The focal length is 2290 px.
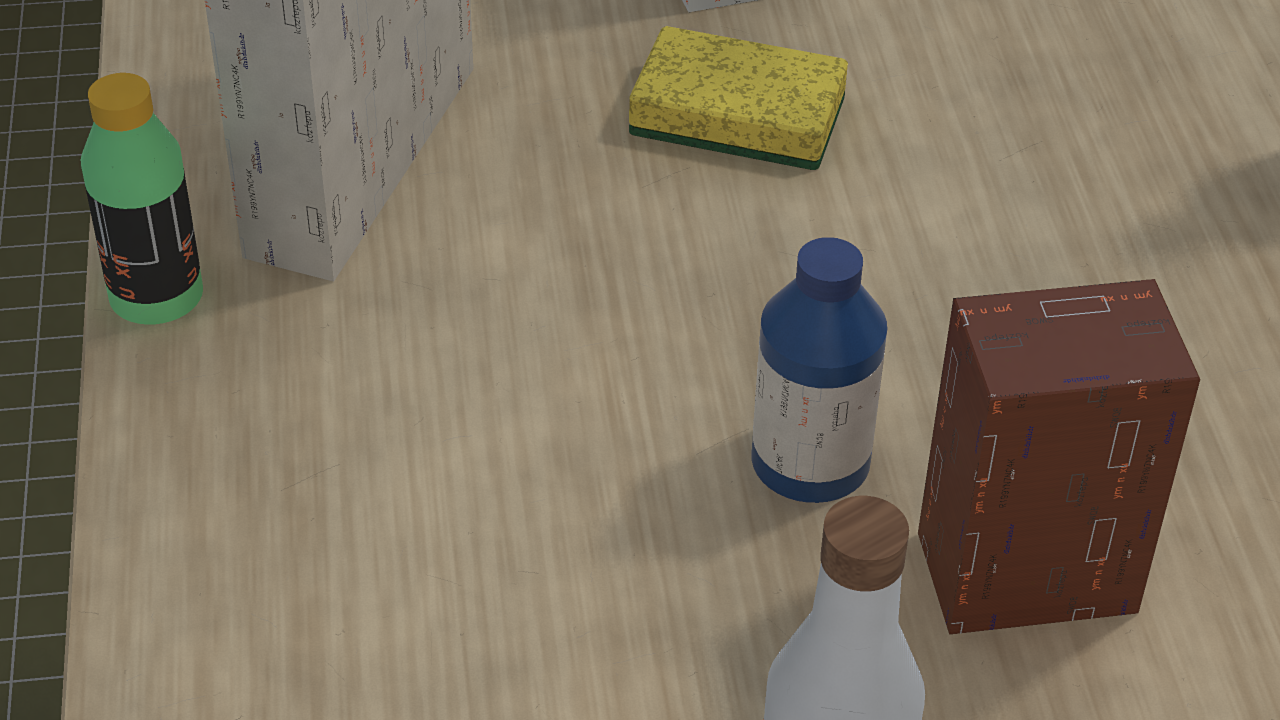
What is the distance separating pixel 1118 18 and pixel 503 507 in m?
0.54

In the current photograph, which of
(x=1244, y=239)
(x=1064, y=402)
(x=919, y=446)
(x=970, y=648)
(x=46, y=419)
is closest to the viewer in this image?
(x=1064, y=402)

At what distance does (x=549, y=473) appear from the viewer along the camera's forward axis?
1.13m

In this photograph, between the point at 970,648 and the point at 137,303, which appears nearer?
the point at 970,648

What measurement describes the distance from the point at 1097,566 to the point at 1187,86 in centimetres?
42.2

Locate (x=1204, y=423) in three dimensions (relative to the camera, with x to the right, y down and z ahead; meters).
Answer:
(0.286, 0.032, 1.163)

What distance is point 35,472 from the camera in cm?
229.1

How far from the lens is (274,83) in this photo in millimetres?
1142

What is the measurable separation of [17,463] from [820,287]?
1.45 metres

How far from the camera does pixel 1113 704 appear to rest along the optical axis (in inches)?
40.84

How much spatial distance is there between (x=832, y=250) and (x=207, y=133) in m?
0.43

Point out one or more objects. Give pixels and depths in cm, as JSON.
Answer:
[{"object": "box", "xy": [1053, 453], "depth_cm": 98.3}, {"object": "bottle", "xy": [818, 377], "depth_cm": 106.0}]

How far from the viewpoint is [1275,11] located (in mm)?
1413

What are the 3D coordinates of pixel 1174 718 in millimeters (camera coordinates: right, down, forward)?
(241, 161, 1032)

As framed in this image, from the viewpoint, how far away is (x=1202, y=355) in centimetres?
119.8

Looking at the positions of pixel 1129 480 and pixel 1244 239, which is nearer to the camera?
pixel 1129 480

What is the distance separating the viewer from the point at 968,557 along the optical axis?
1.02m

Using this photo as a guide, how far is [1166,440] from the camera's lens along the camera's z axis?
98.9 centimetres
